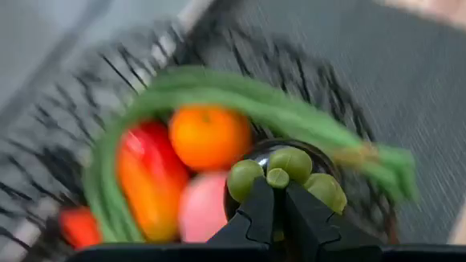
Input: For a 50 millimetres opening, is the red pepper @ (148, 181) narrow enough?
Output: nope
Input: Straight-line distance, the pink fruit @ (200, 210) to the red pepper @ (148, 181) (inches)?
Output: 2.5
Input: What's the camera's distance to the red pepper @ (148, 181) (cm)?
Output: 24.1
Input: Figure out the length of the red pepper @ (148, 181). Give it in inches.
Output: 4.4
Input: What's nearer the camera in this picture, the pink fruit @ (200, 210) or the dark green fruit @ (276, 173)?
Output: dark green fruit
